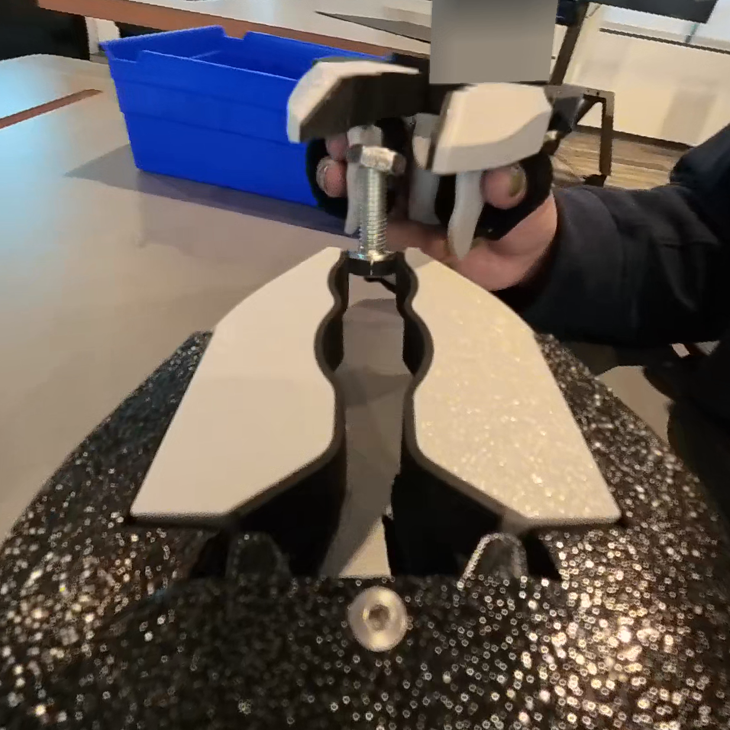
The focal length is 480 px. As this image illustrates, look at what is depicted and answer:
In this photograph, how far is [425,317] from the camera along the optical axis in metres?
0.099

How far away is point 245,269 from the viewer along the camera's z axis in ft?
1.041

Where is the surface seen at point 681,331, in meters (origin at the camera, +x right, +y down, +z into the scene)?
(0.213, -0.025, 0.317)

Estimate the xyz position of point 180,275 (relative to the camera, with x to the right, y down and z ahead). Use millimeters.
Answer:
(-118, -60, 301)

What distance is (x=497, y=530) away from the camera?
69mm

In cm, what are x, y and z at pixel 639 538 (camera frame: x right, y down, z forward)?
(3.5, 2.1, 6.5)

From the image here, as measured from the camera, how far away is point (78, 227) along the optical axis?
326 mm

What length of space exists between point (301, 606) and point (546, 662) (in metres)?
0.025

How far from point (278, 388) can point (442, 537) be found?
0.035m

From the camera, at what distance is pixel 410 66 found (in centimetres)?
17.6

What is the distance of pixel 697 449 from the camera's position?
0.842 feet

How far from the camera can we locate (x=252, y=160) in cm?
38.4

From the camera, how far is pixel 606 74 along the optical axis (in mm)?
3346

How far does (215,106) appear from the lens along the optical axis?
1.153 feet
